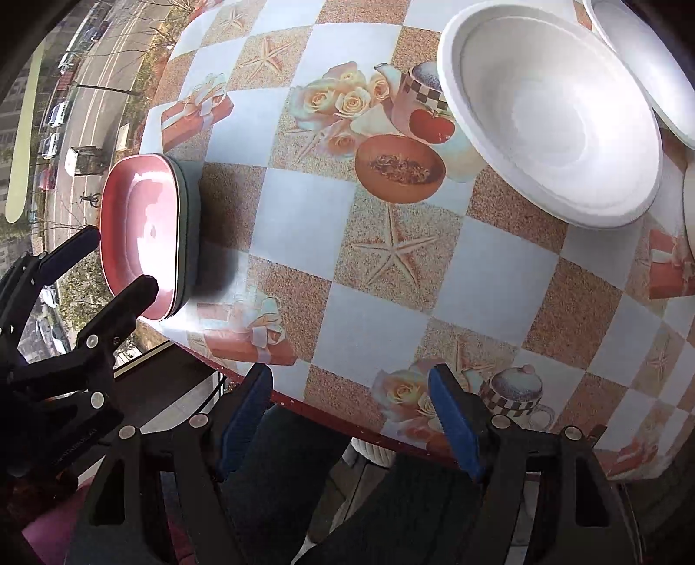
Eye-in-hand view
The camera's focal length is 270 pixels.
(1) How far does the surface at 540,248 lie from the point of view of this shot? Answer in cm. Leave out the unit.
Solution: 13.4
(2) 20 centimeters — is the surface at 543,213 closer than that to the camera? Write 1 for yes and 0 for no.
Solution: 1
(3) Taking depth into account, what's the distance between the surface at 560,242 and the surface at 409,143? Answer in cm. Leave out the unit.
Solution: 11.4
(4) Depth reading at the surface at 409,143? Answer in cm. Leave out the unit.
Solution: 14.3
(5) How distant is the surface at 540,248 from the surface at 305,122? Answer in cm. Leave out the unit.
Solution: 17.6
